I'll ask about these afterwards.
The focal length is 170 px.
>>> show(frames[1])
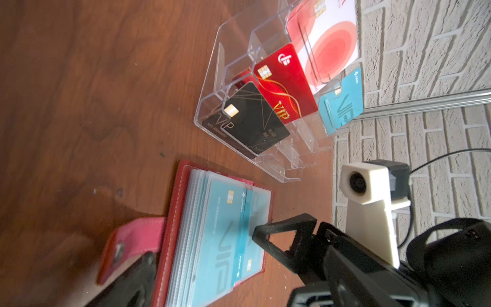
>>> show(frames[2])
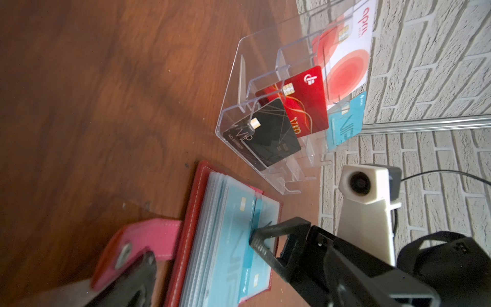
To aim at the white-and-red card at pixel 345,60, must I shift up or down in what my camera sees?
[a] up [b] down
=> [a] up
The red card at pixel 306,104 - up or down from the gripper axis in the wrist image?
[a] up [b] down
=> [a] up
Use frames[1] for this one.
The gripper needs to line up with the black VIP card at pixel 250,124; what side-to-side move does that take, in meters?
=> Right: 0.011 m.
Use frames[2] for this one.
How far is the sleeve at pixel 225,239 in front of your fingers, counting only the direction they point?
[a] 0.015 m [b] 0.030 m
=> [b] 0.030 m
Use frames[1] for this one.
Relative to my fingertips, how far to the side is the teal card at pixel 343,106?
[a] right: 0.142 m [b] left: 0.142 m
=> [a] right: 0.142 m
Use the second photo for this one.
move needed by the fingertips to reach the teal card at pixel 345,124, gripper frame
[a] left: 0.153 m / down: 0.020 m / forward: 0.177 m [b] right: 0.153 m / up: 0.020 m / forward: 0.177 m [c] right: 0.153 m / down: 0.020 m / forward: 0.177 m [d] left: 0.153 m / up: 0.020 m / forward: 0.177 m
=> [b] right: 0.153 m / up: 0.020 m / forward: 0.177 m
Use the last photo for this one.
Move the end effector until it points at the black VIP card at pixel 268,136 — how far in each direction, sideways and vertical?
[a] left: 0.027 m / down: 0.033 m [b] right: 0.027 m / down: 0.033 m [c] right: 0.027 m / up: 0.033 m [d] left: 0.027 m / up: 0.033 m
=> [c] right: 0.027 m / up: 0.033 m
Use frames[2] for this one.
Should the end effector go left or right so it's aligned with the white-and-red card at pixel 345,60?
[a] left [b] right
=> [b] right
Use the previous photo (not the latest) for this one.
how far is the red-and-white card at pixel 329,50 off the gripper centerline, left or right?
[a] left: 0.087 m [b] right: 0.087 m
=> [b] right: 0.087 m
